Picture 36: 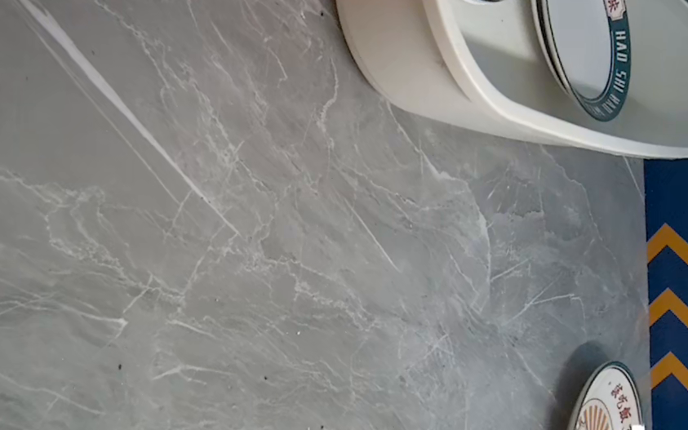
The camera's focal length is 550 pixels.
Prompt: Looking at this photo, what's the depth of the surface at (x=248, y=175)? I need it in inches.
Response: 11.2 inches

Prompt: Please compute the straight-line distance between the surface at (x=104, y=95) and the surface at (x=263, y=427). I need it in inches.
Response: 6.7 inches

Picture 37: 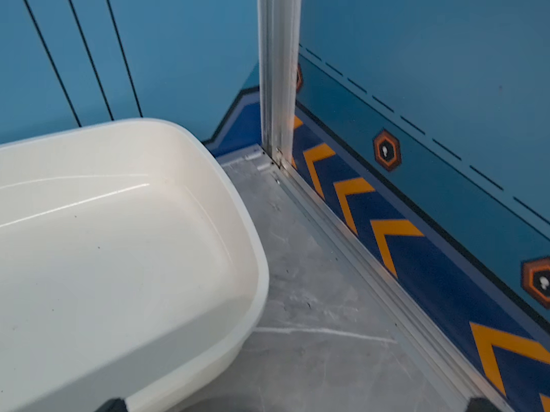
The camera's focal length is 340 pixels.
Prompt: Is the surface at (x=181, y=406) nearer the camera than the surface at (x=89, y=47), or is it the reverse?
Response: the surface at (x=181, y=406)

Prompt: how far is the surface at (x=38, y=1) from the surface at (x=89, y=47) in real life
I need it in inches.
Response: 2.1 inches

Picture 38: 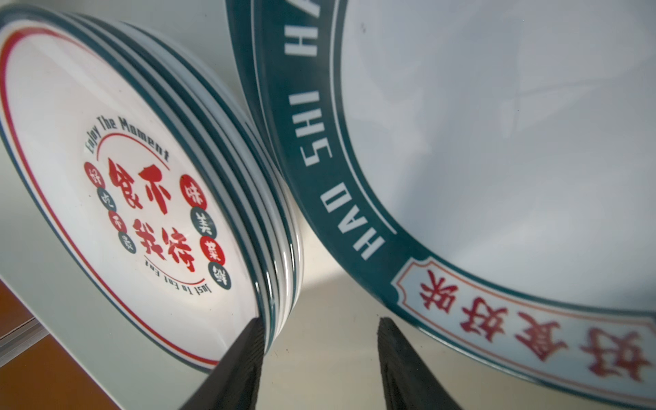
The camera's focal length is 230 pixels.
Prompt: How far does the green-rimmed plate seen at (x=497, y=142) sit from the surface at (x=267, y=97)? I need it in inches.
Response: 3.1 inches

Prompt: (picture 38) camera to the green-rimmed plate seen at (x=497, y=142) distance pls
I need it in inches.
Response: 2.8 inches

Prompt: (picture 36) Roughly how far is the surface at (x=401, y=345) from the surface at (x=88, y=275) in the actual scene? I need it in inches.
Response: 8.2 inches

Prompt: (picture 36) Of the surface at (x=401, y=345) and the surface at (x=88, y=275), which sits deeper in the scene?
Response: the surface at (x=401, y=345)

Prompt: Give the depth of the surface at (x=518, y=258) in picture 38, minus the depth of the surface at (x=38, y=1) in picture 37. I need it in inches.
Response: -11.0 inches

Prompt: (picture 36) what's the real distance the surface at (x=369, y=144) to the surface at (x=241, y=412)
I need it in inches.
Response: 6.7 inches

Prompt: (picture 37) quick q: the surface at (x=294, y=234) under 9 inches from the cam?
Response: nope

